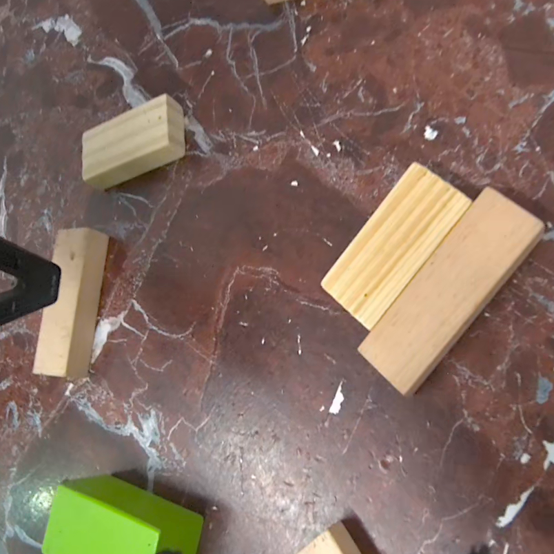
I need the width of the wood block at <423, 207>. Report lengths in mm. 28 millimetres.
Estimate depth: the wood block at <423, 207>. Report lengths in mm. 181 millimetres.
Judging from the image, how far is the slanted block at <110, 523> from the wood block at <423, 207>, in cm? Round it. 17 centimetres.
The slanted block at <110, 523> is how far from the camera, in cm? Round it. 19 centimetres.
